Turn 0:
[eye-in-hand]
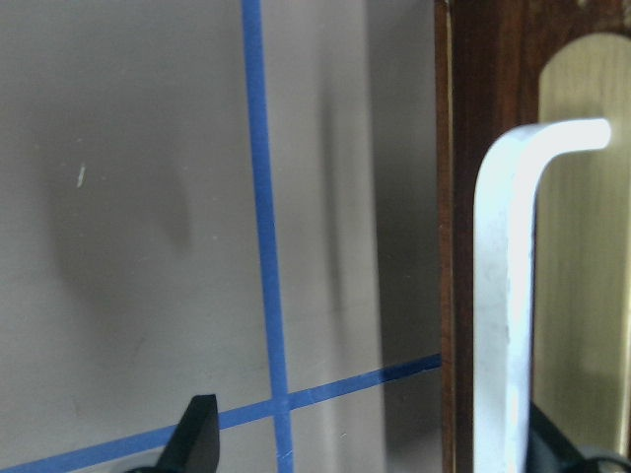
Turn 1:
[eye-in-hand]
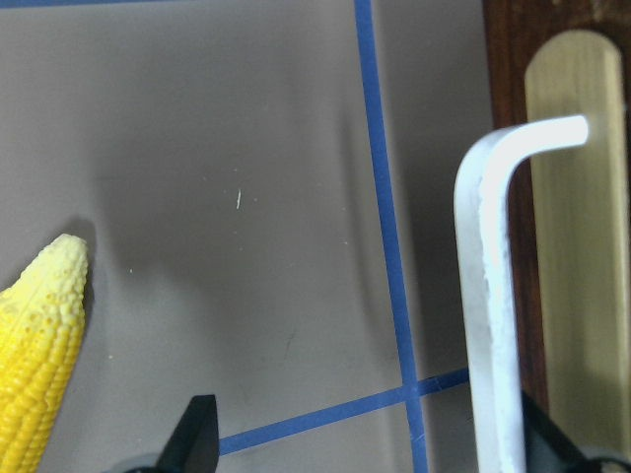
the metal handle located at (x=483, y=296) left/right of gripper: Right.
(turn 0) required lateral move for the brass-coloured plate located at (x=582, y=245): Right.
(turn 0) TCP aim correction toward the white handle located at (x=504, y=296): Right: 2 inches, up: 2 inches.
